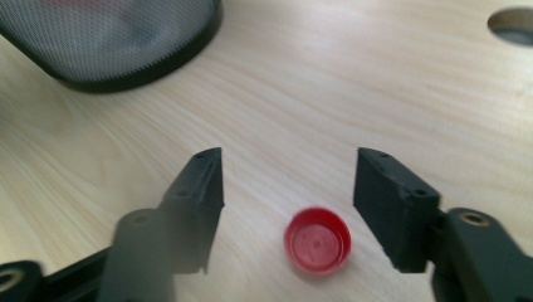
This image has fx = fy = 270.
> The red bottle cap: how wide? Reply in plain English.
roughly 1.3 in
> Need depth of the red bottle cap from the camera. Reply in plain English.
Roughly 5.8 in.
